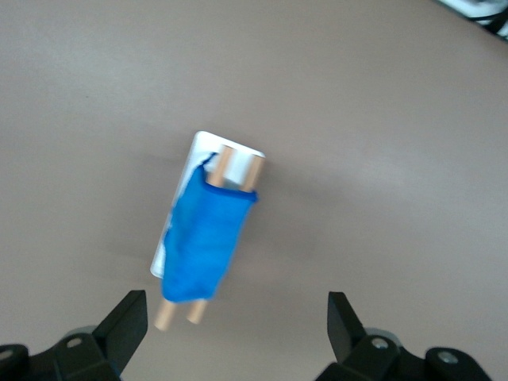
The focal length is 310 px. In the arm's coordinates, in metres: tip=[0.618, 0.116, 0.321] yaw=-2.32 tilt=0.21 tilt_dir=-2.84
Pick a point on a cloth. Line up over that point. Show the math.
Cloth: at (209, 214)
Spot straight below the gripper: (216, 217)
Gap right in the image ≈ -0.008 m
Gap up in the image ≈ 0.005 m
Image right, in the arm's axes = (cos(yaw), sin(yaw)) = (cos(-2.32), sin(-2.32)) = (-0.681, -0.732)
Image up, in the arm's axes = (-sin(yaw), cos(yaw)) = (0.732, -0.681)
Move = gap right × image right + gap up × image up = -0.008 × (-0.681, -0.732) + 0.005 × (0.732, -0.681) = (0.009, 0.002) m
Target = tip + move = (0.618, 0.116) + (0.009, 0.002) = (0.627, 0.118) m
Length of the move = √(0.009² + 0.002²) = 0.009 m
Lined up to begin with (within 0.02 m)? 0.009 < 0.02, so yes
